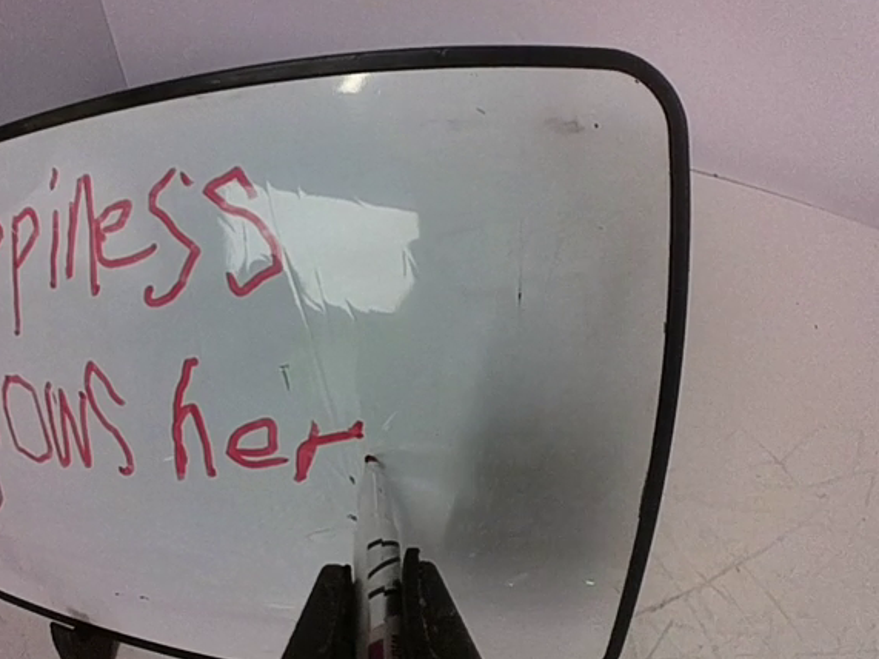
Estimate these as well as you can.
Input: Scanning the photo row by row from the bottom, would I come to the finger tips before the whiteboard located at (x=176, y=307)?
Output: Yes.
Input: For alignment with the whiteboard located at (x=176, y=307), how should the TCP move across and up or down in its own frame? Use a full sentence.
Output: In the gripper frame, pointing the fingers straight at the whiteboard located at (x=176, y=307) calls for a shift of 5.9 centimetres to the left and 2.7 centimetres up.
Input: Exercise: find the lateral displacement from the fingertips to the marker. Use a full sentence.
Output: Seen from the wrist camera, the marker is offset from the fingertips by 0.2 centimetres to the left.
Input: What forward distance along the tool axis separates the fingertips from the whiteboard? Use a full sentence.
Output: The whiteboard lies ahead of the gripper tips, along the gripper axis, by 6.9 centimetres.
